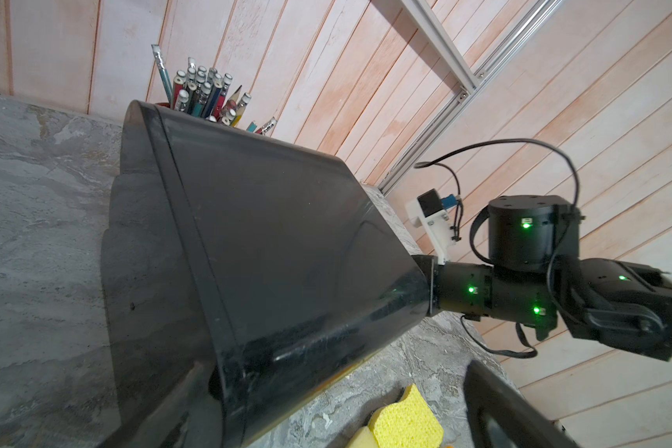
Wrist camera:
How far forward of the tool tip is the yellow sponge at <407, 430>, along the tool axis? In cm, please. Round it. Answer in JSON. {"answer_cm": 12}
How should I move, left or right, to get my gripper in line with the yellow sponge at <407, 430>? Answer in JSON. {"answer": "right"}
